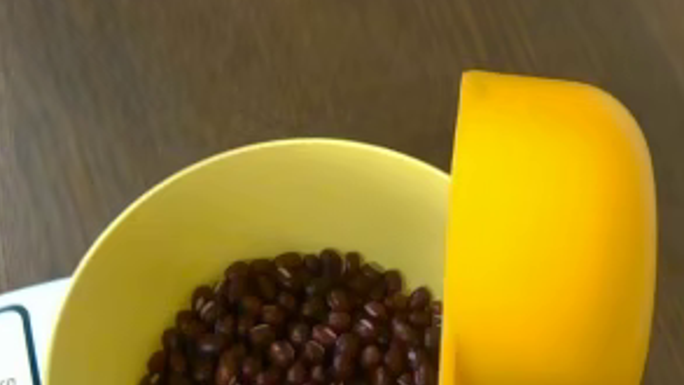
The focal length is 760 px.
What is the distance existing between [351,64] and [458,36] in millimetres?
52

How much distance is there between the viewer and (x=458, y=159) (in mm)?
104

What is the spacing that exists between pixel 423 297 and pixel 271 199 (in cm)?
5.3

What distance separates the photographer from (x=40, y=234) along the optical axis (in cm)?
28.4

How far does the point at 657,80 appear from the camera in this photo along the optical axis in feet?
1.104

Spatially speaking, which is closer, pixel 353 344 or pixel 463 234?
pixel 463 234

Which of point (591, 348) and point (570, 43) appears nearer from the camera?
point (591, 348)

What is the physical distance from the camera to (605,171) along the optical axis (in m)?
0.104

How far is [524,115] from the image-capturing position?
10.9 centimetres

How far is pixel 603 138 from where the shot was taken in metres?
0.107

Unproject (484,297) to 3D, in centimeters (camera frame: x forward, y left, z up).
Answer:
(9.7, -1.9, -1.4)

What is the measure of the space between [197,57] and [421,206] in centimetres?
15.4

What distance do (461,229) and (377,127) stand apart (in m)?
0.218

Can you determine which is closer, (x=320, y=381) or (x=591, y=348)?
(x=591, y=348)

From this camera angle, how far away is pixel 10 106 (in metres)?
0.311

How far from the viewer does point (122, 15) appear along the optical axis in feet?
1.108

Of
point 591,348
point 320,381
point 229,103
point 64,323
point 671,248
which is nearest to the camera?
point 591,348

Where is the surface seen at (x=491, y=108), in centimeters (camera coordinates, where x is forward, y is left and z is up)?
(11.0, -2.2, 1.2)

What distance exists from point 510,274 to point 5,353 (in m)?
0.190

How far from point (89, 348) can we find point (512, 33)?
237 mm

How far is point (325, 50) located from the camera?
1.097 ft

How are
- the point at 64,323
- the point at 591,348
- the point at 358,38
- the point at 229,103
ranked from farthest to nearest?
1. the point at 358,38
2. the point at 229,103
3. the point at 64,323
4. the point at 591,348

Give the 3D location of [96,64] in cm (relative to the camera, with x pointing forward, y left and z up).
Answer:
(32.4, 9.5, 5.0)
